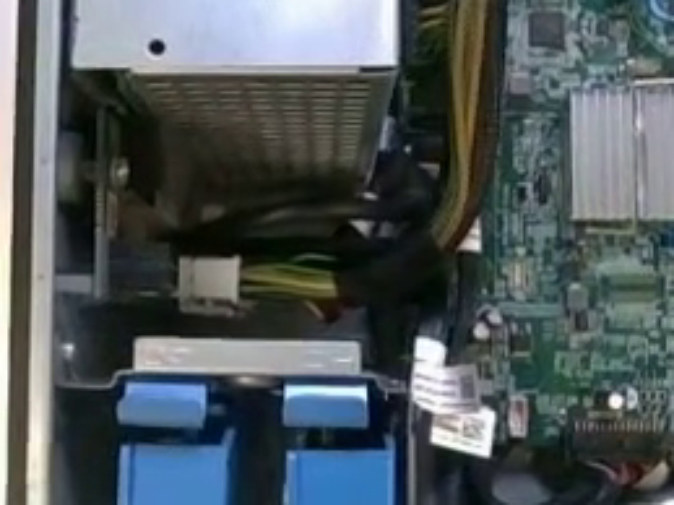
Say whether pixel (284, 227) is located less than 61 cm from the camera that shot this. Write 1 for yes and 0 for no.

1

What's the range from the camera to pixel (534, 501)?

32.5 cm

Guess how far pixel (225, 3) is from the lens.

19.4 cm

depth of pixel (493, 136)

26.3 cm

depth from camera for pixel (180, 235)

26.1 cm

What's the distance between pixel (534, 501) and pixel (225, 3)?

20.0 cm

